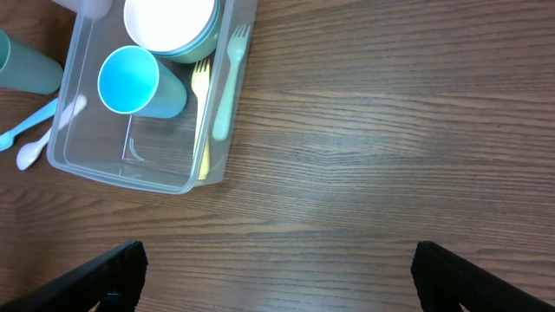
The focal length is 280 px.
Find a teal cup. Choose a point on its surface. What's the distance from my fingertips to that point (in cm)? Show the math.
Where the fingertips would meet: at (274, 258), depth: about 9.5 cm
Teal cup: at (141, 91), depth: about 35.3 cm
Ahead = object depth - fingertip depth = 35.3 - 9.5 = 25.8 cm
Right of the fingertips: about -16.8 cm
Down from the fingertips: about -11.5 cm
Distance = sqrt(ahead^2 + right^2 + down^2) = sqrt(25.8^2 + (-16.8)^2 + (-11.5)^2) = 32.9 cm
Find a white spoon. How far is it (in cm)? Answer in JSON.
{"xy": [29, 152], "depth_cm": 43.6}
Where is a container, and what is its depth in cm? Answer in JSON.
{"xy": [132, 152], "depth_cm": 39.9}
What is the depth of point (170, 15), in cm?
33.2
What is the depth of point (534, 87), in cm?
29.7
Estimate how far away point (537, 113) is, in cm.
29.4
